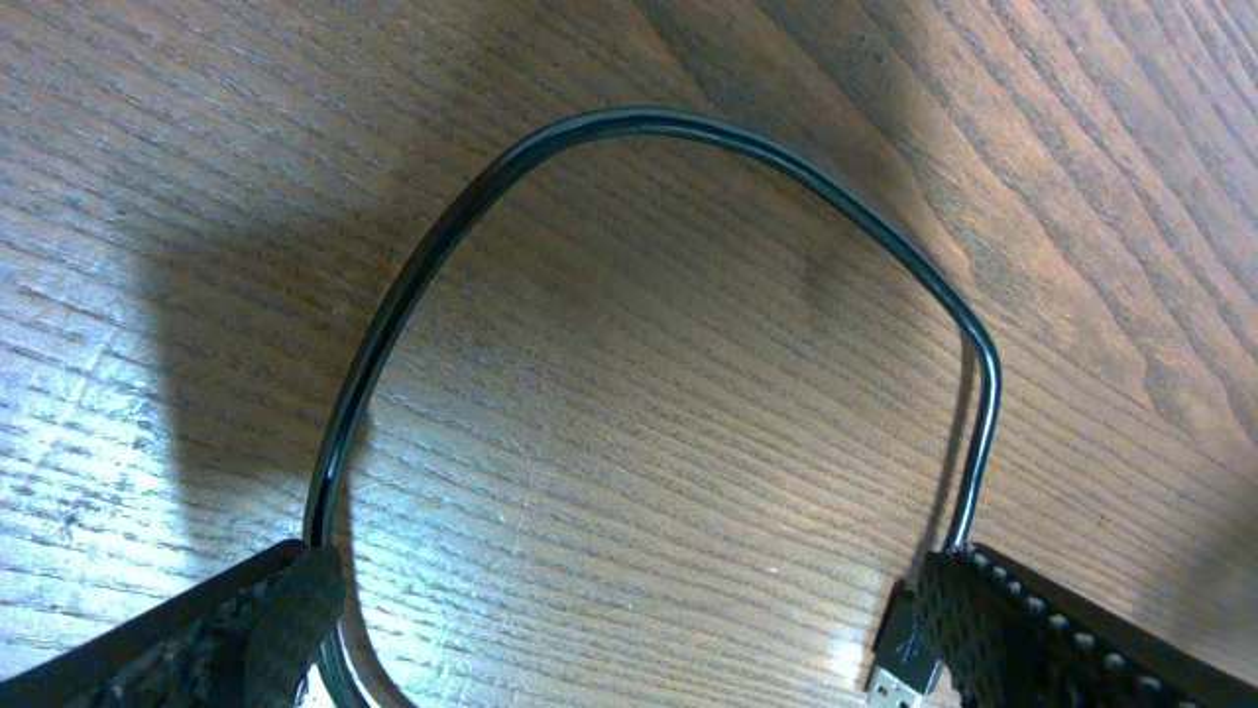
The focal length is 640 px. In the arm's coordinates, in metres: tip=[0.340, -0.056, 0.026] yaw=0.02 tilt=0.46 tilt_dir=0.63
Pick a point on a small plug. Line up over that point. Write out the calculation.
Small plug: pixel (907, 665)
Going straight down, the gripper lands at: (561, 489)
Error right in the image ≈ 0.090 m
Error up in the image ≈ -0.059 m
Image right, in the arm's axes = (cos(yaw), sin(yaw)) = (cos(0.02), sin(0.02)) = (1.000, 0.020)
Image up, in the arm's axes = (-sin(yaw), cos(yaw)) = (-0.020, 1.000)
Move = error right × image right + error up × image up = 0.090 × (1.000, 0.020) + (-0.059) × (-0.020, 1.000) = (0.091, -0.057) m
Goal = tip + move = (0.340, -0.056) + (0.091, -0.057) = (0.431, -0.113) m
Distance to move = √(0.091² + (-0.057)²) = 0.107 m
Lined up already (within 0.02 m)? 0.107 ≥ 0.02, so no
